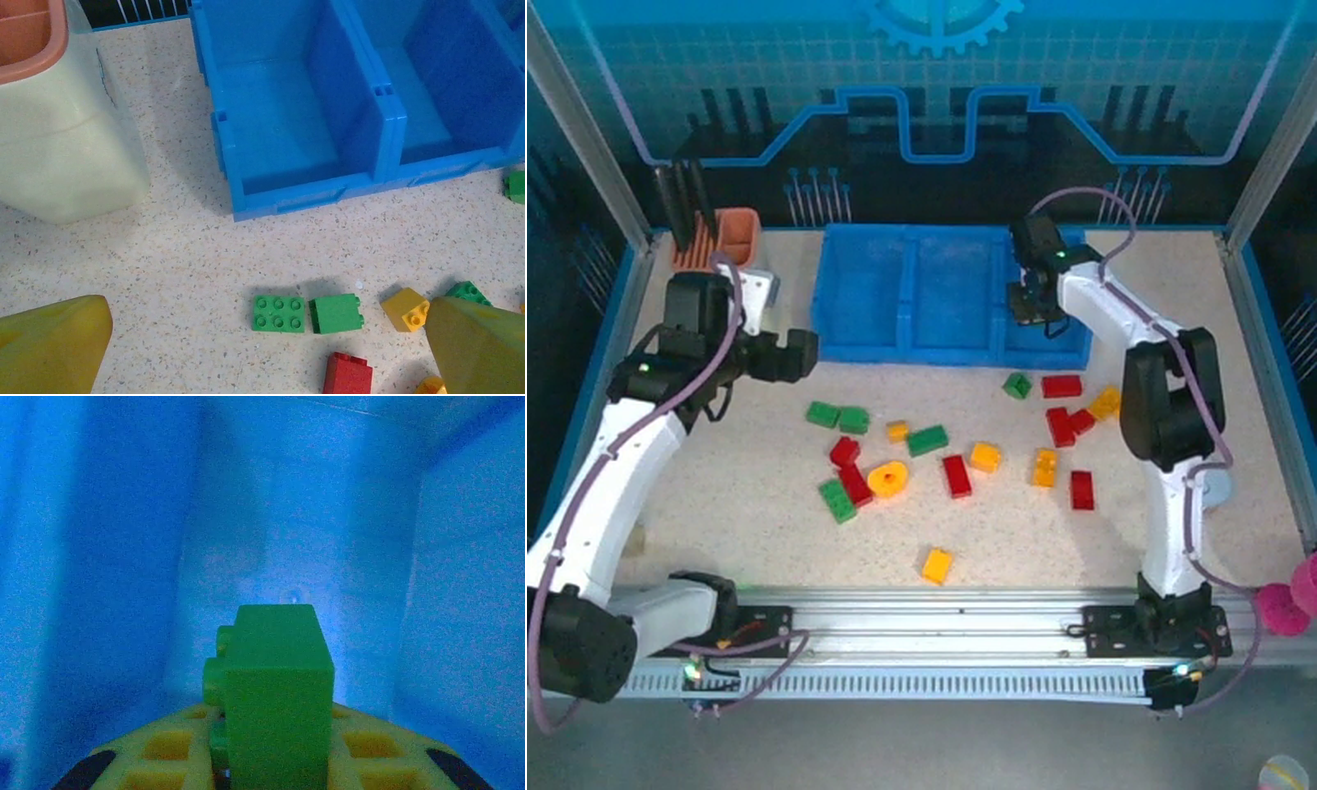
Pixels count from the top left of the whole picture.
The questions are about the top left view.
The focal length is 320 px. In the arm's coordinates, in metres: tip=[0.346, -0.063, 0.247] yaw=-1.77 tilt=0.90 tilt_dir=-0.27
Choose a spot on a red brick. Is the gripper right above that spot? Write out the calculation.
Red brick: pixel (348, 373)
Spot straight below the gripper: (248, 331)
Gap right in the picture ≈ 0.085 m
Gap up in the picture ≈ -0.034 m
Picture right, in the arm's axes = (cos(yaw), sin(yaw)) = (cos(-1.77), sin(-1.77)) = (-0.198, -0.980)
Picture up, in the arm's axes = (-sin(yaw), cos(yaw)) = (0.980, -0.198)
Move = gap right · picture right + gap up · picture up = 0.085 · (-0.198, -0.980) + (-0.034) · (0.980, -0.198) = (-0.050, -0.077) m
New position = tip + move = (0.346, -0.063) + (-0.050, -0.077) = (0.296, -0.140) m
Length of the move = √((-0.050)² + (-0.077)²) = 0.092 m
Lined up (within 0.02 m)? 0.092 ≥ 0.02, so no
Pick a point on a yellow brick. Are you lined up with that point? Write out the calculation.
Yellow brick: pixel (405, 308)
Spot straight below the gripper: (248, 331)
Gap right in the picture ≈ 0.147 m
Gap up in the picture ≈ 0.019 m
Picture right, in the arm's axes = (cos(yaw), sin(yaw)) = (cos(-1.77), sin(-1.77)) = (-0.198, -0.980)
Picture up, in the arm's axes = (-sin(yaw), cos(yaw)) = (0.980, -0.198)
Move = gap right · picture right + gap up · picture up = 0.147 · (-0.198, -0.980) + 0.019 · (0.980, -0.198) = (-0.010, -0.148) m
New position = tip + move = (0.346, -0.063) + (-0.010, -0.148) = (0.336, -0.211) m
Length of the move = √((-0.010)² + (-0.148)²) = 0.148 m
Lined up (within 0.02 m)? 0.148 ≥ 0.02, so no
